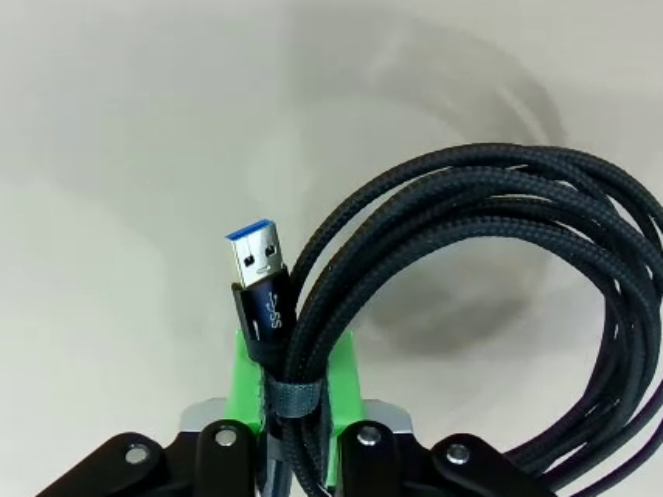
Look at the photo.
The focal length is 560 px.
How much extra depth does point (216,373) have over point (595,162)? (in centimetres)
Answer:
8.1 centimeters
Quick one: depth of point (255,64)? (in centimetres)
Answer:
15.5 centimeters
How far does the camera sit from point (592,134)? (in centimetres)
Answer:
16.5 centimeters
